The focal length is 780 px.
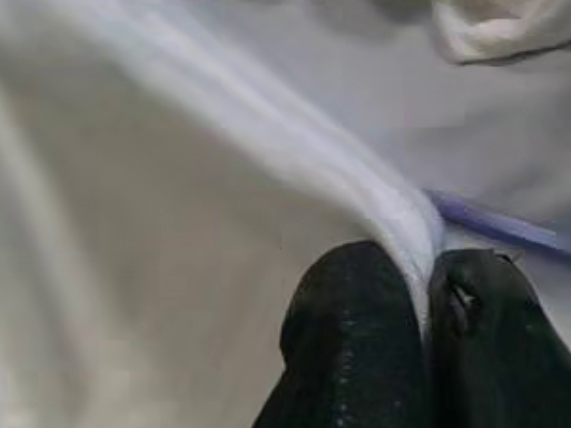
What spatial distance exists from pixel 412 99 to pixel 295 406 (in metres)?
0.301

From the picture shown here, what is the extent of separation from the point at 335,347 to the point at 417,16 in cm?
34.8

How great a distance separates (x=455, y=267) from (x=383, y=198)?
0.015 metres

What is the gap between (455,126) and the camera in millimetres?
332

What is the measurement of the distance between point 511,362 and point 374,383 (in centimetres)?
1.3

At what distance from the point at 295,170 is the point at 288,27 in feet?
1.093

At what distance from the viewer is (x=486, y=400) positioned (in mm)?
63

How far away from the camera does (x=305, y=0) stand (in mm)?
433

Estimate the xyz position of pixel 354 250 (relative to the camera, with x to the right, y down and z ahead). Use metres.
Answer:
(0.008, 0.004, 0.086)

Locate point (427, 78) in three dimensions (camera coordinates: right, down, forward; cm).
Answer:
(6.6, -6.3, 35.8)

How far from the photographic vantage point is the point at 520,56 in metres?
0.348

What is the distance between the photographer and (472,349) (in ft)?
0.227

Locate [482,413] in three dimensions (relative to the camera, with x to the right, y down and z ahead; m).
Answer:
(0.016, 0.017, 0.063)

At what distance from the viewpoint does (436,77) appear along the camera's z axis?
357 mm

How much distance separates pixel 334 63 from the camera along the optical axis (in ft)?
1.270

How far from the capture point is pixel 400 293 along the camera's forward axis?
7.8 centimetres

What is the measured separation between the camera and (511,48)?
1.126 feet
